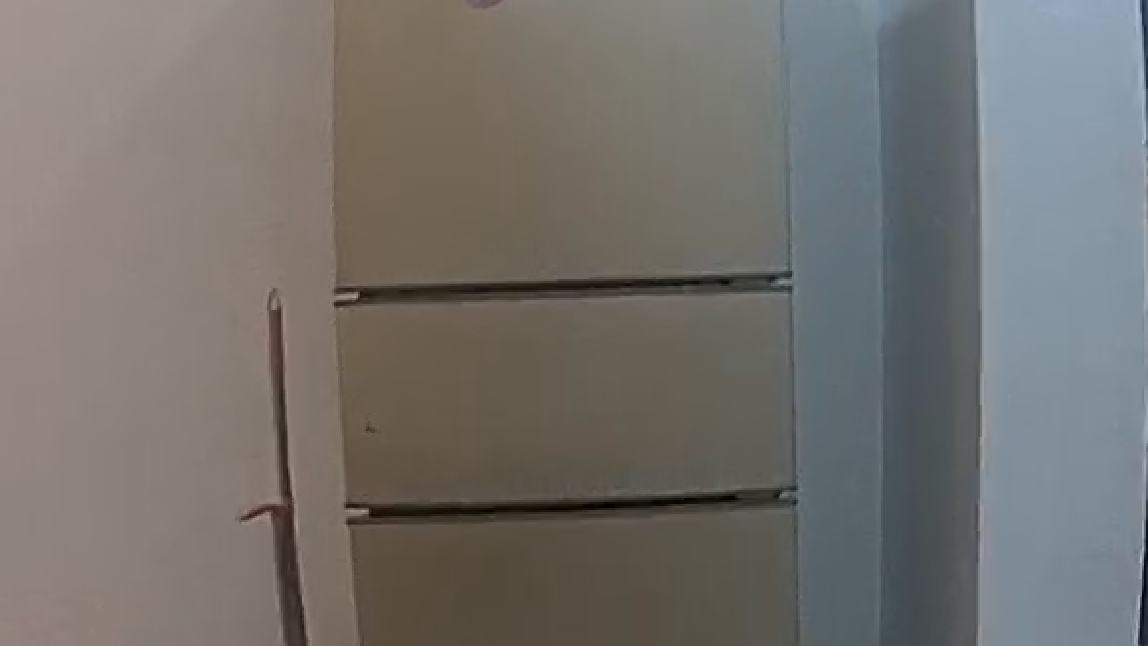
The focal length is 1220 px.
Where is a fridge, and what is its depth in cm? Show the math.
Pixel: (554, 129)
Edge pixels: (337, 196), (785, 185)
Apparent span = √((785 - 337)² + (196 - 185)²) = 448 px
Physical span ≈ 51.0 cm
Distance from the camera = focal length × physical span / apparent span = 1220 × 51.0 / 448 = 138.9 cm
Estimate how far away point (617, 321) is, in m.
1.36
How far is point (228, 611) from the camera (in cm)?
176.1
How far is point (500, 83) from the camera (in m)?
1.32
